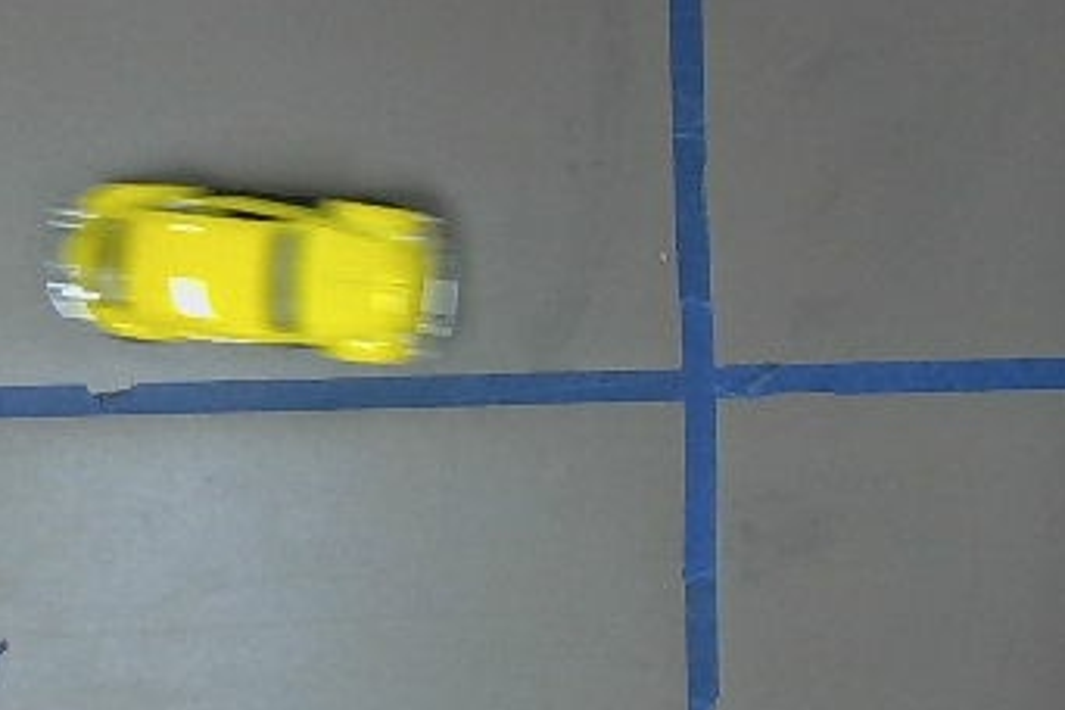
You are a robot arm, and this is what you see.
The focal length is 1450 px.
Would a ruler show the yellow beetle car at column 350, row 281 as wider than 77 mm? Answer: No
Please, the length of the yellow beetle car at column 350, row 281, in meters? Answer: I'd guess 0.12 m.
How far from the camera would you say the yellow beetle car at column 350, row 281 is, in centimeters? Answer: Maybe 44 cm.
